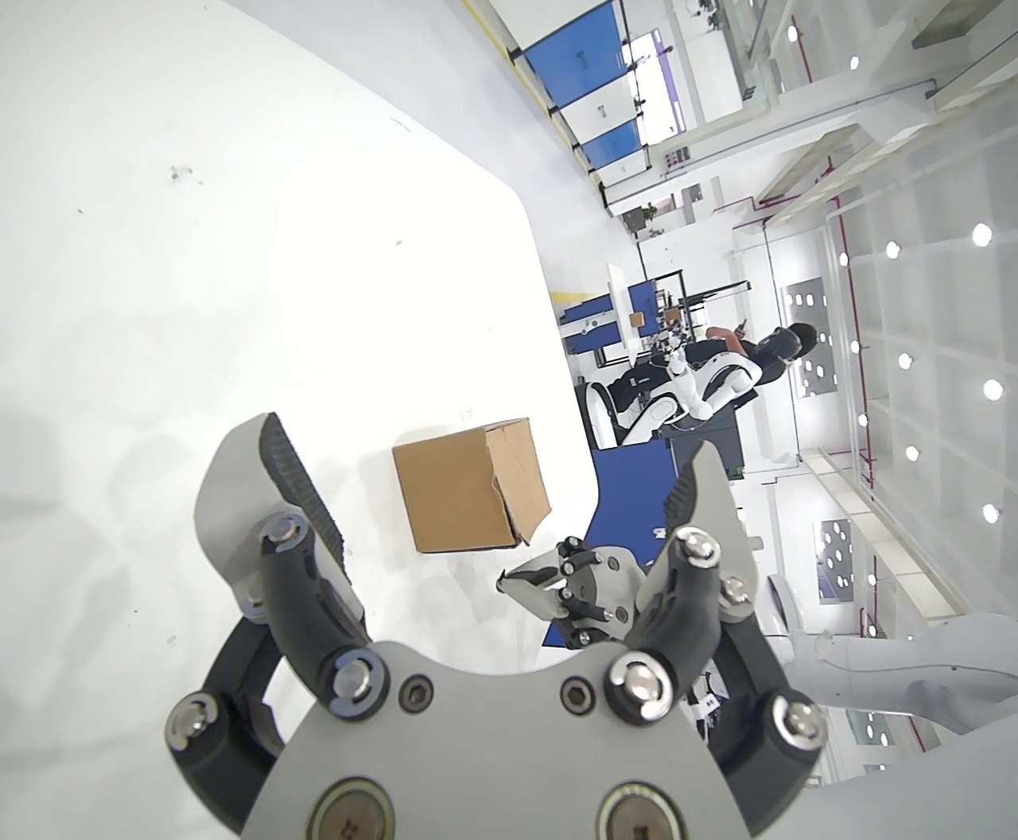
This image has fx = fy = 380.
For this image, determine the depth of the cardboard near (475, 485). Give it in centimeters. 26
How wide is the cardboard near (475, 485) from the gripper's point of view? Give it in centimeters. 10
